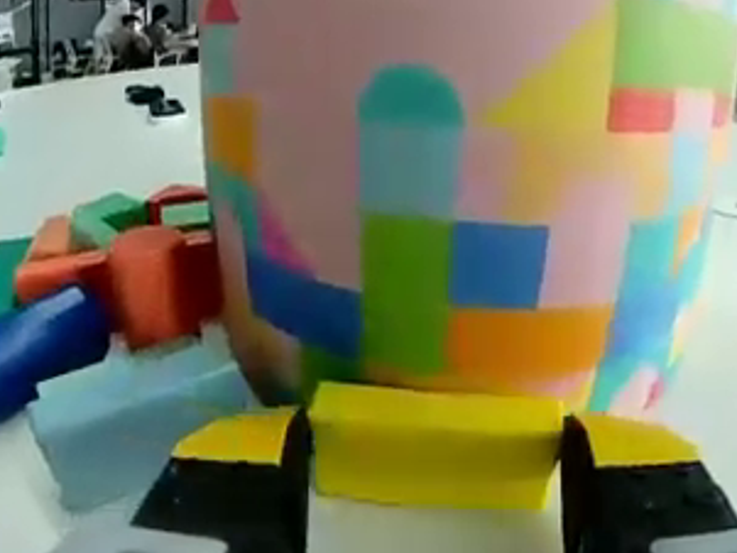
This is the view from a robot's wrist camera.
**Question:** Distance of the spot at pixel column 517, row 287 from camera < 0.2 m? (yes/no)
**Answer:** yes

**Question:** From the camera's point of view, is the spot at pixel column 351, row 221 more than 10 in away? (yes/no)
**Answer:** no

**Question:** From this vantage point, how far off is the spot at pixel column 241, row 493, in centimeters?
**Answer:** 8.5 cm

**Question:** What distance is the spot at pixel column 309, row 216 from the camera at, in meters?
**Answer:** 0.115 m

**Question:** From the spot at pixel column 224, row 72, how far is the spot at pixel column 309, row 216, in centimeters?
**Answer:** 4.5 cm

